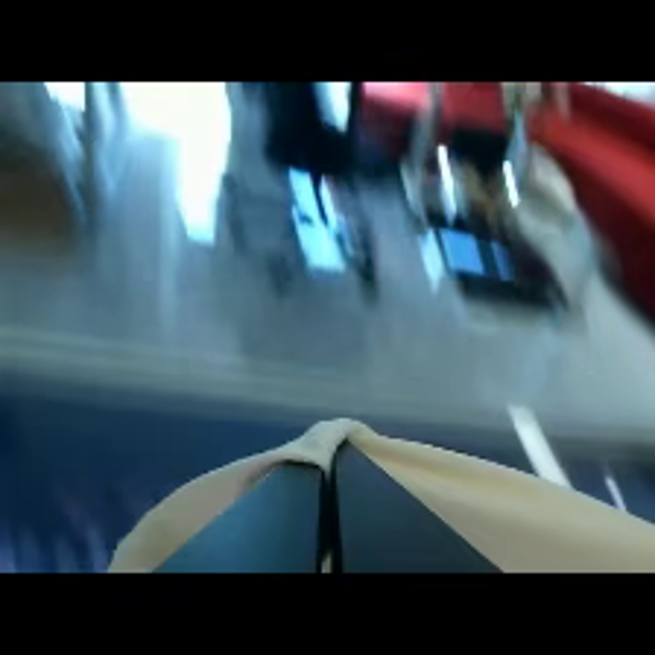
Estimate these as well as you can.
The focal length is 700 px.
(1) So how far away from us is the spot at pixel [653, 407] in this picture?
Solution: Somewhere near 113 cm.
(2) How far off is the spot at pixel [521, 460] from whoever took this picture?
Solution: The depth is 96 cm.
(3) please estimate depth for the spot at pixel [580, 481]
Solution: Roughly 95 cm.
